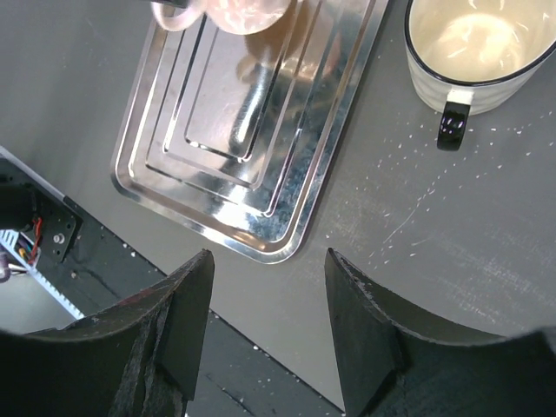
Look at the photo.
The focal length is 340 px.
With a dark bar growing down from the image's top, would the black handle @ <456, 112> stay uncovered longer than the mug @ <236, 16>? yes
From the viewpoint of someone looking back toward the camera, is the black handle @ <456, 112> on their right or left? left
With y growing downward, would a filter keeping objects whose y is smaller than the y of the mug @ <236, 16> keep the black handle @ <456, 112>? no
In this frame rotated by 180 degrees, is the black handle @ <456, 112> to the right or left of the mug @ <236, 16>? left
